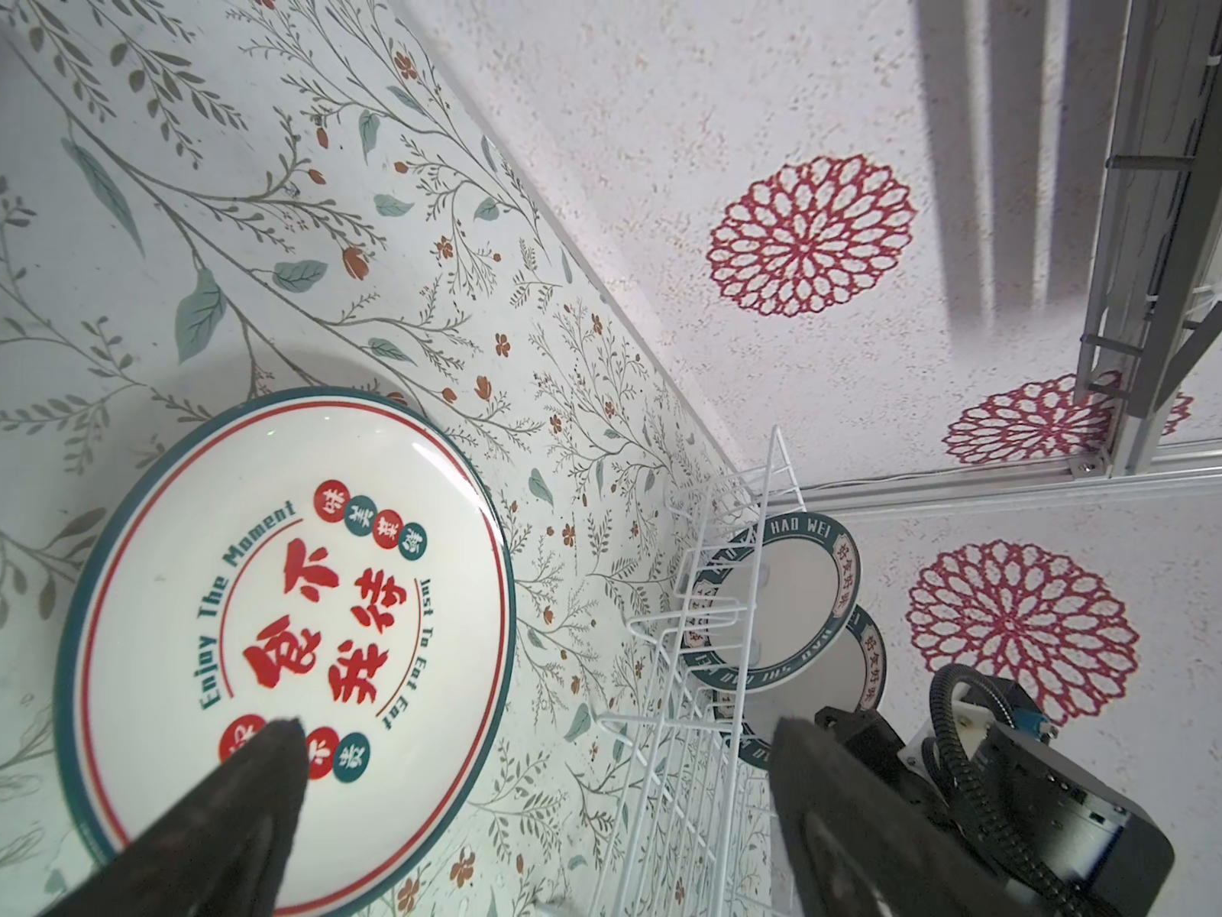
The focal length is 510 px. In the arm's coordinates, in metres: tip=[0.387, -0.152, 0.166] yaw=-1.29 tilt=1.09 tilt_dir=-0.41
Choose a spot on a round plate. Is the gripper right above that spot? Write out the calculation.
Round plate: at (293, 620)
Where the gripper would land: (193, 684)
Error right in the picture ~ 0.035 m
Error up in the picture ~ 0.021 m
Picture right, in the arm's axes = (cos(yaw), sin(yaw)) = (cos(-1.29), sin(-1.29)) = (0.277, -0.961)
Picture up, in the arm's axes = (-sin(yaw), cos(yaw)) = (0.961, 0.277)
Move = error right * picture right + error up * picture up = 0.035 * (0.277, -0.961) + 0.021 * (0.961, 0.277) = (0.030, -0.028) m
Target = tip + move = (0.387, -0.152) + (0.030, -0.028) = (0.417, -0.180) m
Length of the move = sqrt(0.030**2 + (-0.028)**2) = 0.041 m
Lined up (within 0.02 m)? 0.041 >= 0.02, so no
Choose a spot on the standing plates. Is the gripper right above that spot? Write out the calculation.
Standing plates: at (793, 605)
Where the gripper would land: (193, 684)
Error right in the picture ~ 0.416 m
Error up in the picture ~ 0.029 m
Picture right, in the arm's axes = (cos(yaw), sin(yaw)) = (cos(-1.29), sin(-1.29)) = (0.277, -0.961)
Picture up, in the arm's axes = (-sin(yaw), cos(yaw)) = (0.961, 0.277)
Move = error right * picture right + error up * picture up = 0.416 * (0.277, -0.961) + 0.029 * (0.961, 0.277) = (0.143, -0.392) m
Target = tip + move = (0.387, -0.152) + (0.143, -0.392) = (0.530, -0.544) m
Length of the move = sqrt(0.143**2 + (-0.392)**2) = 0.417 m
Lined up (within 0.02 m)? 0.417 >= 0.02, so no
